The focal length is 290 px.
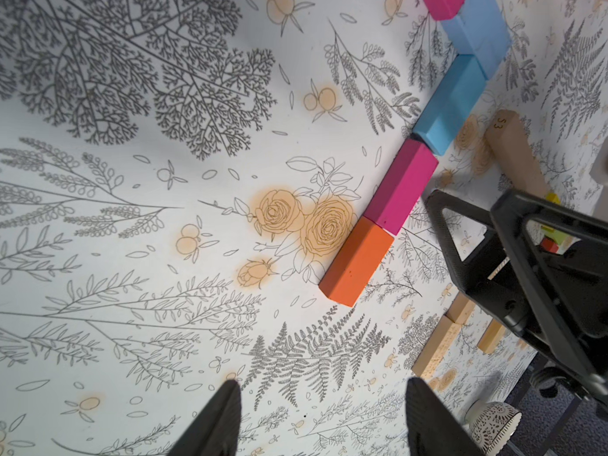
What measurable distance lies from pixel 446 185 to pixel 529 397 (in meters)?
0.75

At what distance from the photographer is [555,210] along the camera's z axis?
13.1cm

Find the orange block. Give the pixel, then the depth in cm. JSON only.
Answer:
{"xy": [356, 266], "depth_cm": 20.9}

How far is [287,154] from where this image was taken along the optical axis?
166 millimetres

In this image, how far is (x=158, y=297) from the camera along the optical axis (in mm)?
163

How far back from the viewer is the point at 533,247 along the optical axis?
130mm

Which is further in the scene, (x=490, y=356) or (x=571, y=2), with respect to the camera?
(x=490, y=356)

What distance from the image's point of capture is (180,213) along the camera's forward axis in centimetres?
15.1

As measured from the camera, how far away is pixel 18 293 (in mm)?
132

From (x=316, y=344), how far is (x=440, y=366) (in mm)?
247

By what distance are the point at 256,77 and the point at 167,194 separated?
0.07 metres

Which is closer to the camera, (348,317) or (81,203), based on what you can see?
(81,203)

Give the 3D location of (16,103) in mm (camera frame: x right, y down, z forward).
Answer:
(-101, -41, 109)

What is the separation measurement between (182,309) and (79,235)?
0.06 m

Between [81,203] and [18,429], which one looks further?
[18,429]

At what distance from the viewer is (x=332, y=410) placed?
29.8 cm

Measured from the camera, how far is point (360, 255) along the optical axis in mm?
207

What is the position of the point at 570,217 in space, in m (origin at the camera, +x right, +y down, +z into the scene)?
(0.126, -0.005, 0.133)
